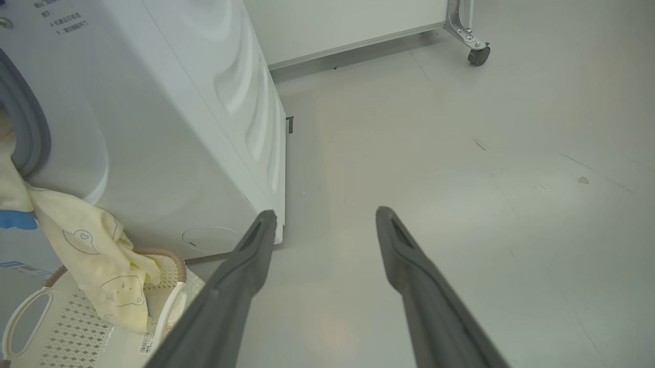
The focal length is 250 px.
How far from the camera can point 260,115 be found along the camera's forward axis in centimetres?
50.6

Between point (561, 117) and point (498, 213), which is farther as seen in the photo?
point (561, 117)

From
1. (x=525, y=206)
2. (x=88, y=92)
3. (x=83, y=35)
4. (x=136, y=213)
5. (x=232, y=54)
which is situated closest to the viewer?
(x=83, y=35)

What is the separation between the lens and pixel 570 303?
1.176ft

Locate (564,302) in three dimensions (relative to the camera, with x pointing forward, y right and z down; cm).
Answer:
(36.2, 35.2, 17.7)

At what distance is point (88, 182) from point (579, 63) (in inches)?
46.30

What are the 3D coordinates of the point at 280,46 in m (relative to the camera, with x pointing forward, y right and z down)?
(0.801, -0.150, -0.440)

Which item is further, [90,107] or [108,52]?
[90,107]

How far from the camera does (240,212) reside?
40.6 cm

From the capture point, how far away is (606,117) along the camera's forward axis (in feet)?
1.86

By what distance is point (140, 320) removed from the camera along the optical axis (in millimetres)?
437

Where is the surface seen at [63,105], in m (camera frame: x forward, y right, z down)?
(0.250, -0.275, -0.082)

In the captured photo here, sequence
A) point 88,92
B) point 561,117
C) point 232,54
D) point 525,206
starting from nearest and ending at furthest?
1. point 88,92
2. point 232,54
3. point 525,206
4. point 561,117

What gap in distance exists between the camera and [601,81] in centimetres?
64.1

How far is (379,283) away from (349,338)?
0.324ft

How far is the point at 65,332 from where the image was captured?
0.42m

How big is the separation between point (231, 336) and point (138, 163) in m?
0.32

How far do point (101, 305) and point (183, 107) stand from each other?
0.43 meters

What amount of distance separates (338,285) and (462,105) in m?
0.57

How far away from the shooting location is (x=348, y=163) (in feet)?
2.05

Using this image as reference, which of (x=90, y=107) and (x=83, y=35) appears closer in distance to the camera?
(x=83, y=35)

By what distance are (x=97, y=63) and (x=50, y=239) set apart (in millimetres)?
314

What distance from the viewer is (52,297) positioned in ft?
1.36
